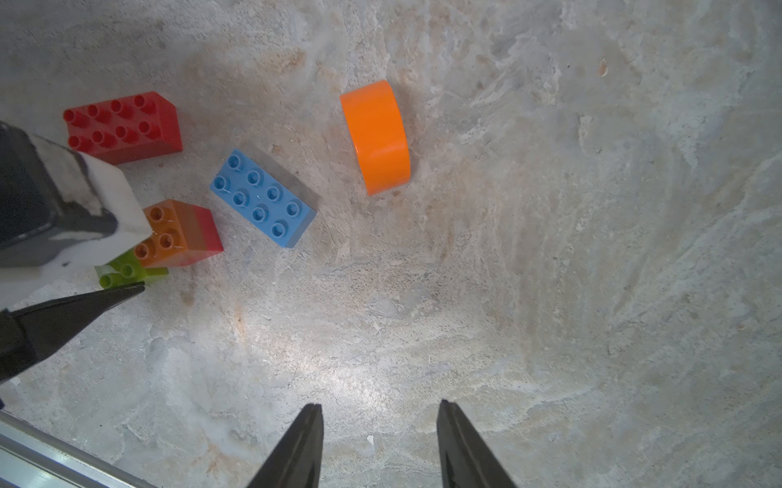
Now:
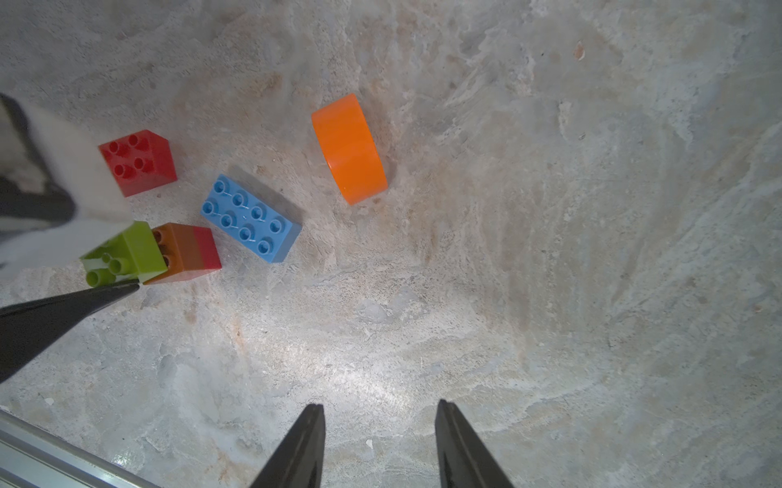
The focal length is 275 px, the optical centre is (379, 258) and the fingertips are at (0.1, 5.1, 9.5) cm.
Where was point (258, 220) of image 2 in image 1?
[273, 201]
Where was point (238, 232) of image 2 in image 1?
[251, 211]
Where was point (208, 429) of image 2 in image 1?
[199, 418]
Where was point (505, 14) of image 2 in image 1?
[536, 22]
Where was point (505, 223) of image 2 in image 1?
[521, 227]
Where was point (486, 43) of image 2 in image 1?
[515, 48]
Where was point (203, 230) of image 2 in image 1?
[203, 210]
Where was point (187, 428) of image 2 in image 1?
[175, 417]
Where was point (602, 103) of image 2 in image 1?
[620, 121]
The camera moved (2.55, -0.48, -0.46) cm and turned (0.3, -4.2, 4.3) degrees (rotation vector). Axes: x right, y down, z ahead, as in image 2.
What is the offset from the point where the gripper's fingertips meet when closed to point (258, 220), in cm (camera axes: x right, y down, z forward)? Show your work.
Same point in image 1: (273, 201)
Lens distortion: small
Without the rotation = (273, 201) rotated by (-0.3, 4.2, -4.3) degrees = (292, 211)
Parallax in x = 292 - 258 = 34 px
Pixels from centre = 292 - 379 = -87 px
Depth = (focal length × move right - pixels from centre × move ahead) / parallax = (275 × 2.55 - (-87) × (-0.46)) / 34 = (701.25 - 40.02) / 34 = 661.23 / 34 = 19.4 cm
Right of the camera ≈ -8.6 cm
Down from the camera ≈ -2.5 cm
From the fingertips = (right, down, depth) - fingertips = (-8.6, -2.5, 19.4) - (0.1, 5.1, 9.5) = (-8.7, -7.6, 9.9) cm
Is that point where the fingertips would close? no
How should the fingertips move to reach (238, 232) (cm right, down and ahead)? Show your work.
Same point in image 1: (251, 211)
Lens distortion: small
Without the rotation = (251, 211) rotated by (-0.3, 4.2, -4.3) degrees = (272, 223)
Parallax in x = 272 - 238 = 34 px
Pixels from centre = 272 - 379 = -107 px
Depth = (focal length × move right - pixels from centre × move ahead) / parallax = (275 × 2.55 - (-107) × (-0.46)) / 34 = (701.25 - 49.22) / 34 = 652.03 / 34 = 19.2 cm
Right of the camera = (x - centre x) × depth / focal length = (238 - 379) × 19.2 / 275 = -9.8 cm
Down from the camera = (y - centre y) × depth / focal length = (232 - 258) × 19.2 / 275 = -1.8 cm
From the fingertips = (right, down, depth) - fingertips = (-9.8, -1.8, 19.2) - (0.1, 5.1, 9.5) = (-9.9, -6.9, 9.7) cm
Is that point where the fingertips would close? no
